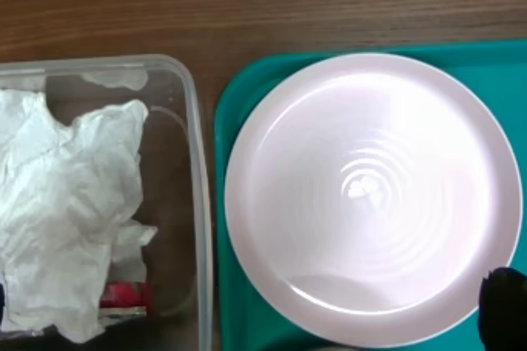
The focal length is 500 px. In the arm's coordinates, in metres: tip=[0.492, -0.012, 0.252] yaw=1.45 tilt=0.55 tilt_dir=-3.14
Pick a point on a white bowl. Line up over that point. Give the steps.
White bowl: at (373, 191)
Spot straight below the gripper: (268, 194)
Error right in the picture ~ 0.071 m
Error up in the picture ~ 0.003 m
Picture right, in the arm's axes = (cos(yaw), sin(yaw)) = (cos(1.45), sin(1.45)) = (0.121, 0.993)
Picture up, in the arm's axes = (-sin(yaw), cos(yaw)) = (-0.993, 0.121)
Move = error right * picture right + error up * picture up = 0.071 * (0.121, 0.993) + 0.003 * (-0.993, 0.121) = (0.006, 0.071) m
Goal = tip + move = (0.492, -0.012) + (0.006, 0.071) = (0.498, 0.059) m
Length of the move = sqrt(0.006**2 + 0.071**2) = 0.071 m
Lined up before moving (within 0.02 m)? 0.071 >= 0.02, so no
